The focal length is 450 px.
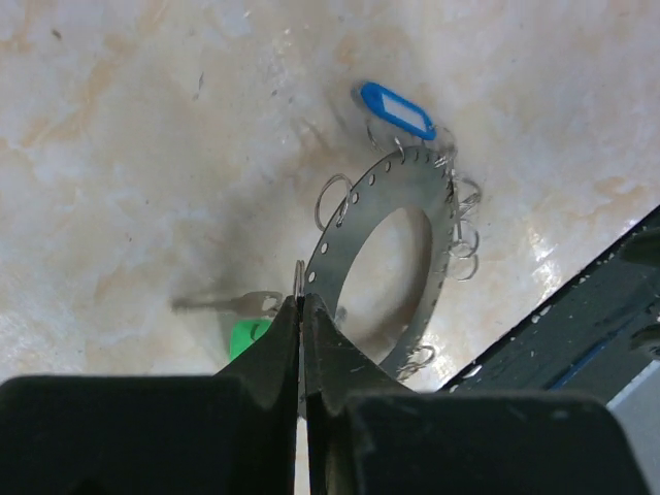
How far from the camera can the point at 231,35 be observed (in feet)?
0.631

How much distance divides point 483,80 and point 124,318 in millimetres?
225

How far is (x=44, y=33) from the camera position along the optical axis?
0.164 metres

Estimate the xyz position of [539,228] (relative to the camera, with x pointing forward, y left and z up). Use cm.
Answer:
(29.5, -13.5, 1.2)

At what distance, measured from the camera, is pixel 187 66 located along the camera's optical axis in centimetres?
18.8

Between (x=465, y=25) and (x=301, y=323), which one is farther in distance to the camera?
(x=465, y=25)

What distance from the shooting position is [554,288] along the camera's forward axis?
0.315m

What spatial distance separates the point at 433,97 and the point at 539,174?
0.308ft

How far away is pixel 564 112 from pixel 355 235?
0.183 metres

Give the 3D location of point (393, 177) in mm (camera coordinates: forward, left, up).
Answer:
(190, -26, 29)

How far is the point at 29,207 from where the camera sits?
175 millimetres

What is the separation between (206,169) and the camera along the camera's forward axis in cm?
20.1

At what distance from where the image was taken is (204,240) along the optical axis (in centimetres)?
20.8

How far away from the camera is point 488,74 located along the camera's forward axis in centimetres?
25.2

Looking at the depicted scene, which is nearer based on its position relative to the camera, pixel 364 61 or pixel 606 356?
pixel 364 61

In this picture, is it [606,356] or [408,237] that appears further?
[606,356]

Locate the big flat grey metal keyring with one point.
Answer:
(406, 177)

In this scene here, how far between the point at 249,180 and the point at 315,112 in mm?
46
